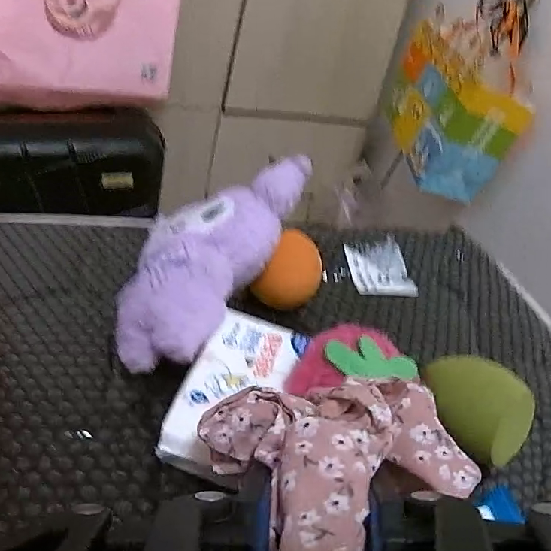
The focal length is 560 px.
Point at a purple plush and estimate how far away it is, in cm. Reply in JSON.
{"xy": [211, 247], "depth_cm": 24.0}
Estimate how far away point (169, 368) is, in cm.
24.2
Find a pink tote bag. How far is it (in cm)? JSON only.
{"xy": [77, 19], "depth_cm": 69.1}
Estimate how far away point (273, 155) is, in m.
1.139
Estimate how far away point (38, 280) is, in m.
0.266
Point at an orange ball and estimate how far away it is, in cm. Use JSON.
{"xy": [290, 277], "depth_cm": 27.8}
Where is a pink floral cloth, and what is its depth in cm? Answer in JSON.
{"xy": [324, 444], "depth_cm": 13.3}
